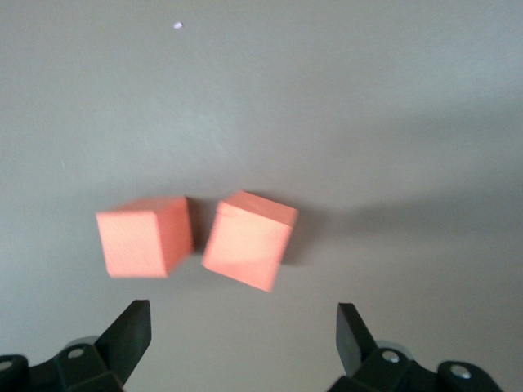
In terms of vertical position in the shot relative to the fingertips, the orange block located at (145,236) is further up.
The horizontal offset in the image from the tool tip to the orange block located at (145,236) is 9 cm to the left.
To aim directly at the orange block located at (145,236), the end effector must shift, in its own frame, up.
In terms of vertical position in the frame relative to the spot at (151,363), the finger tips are further up.
